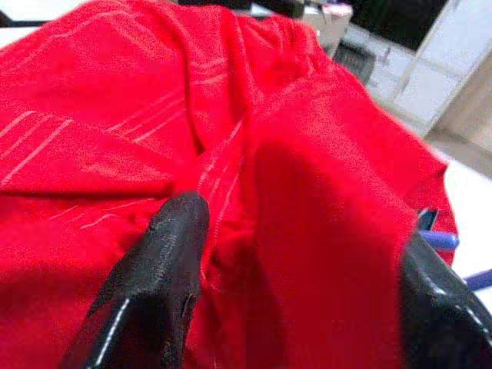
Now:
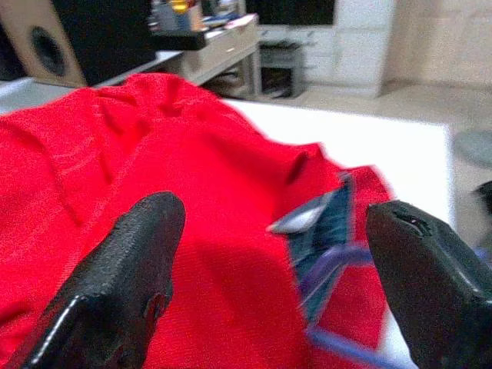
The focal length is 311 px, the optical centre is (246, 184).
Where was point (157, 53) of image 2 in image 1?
[252, 4]
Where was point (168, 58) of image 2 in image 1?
[261, 14]
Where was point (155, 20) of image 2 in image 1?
out of view
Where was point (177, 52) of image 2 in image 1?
[269, 12]
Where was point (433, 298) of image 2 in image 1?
on the gripper
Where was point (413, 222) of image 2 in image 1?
on the gripper
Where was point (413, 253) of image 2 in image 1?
on the gripper
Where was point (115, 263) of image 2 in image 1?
on the gripper
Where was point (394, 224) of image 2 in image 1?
on the gripper
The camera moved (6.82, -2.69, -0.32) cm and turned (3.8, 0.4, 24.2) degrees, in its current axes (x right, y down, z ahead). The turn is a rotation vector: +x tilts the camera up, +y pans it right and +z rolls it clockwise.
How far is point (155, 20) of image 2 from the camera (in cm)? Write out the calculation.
In image 1: out of view, so can't triangulate
Depth by eye ≈ 97.0 cm
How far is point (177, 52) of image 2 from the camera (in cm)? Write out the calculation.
In image 1: (269, 12)
Lens distortion: small
Corrected for the turn = (269, 12) rotated by (-3.8, -0.4, -24.2) degrees = (200, 43)
Shift in x = 200 − 177 = 23 px
Pixels from centre = 200 − 246 = -46 px
Depth = (focal length × move right − pixels from centre × move ahead) ÷ shift = (311 × 6.82 − (-46) × (-0.32)) ÷ 23 = (2121.02 − 14.72) ÷ 23 = 2106.3 ÷ 23 = 91.6 cm
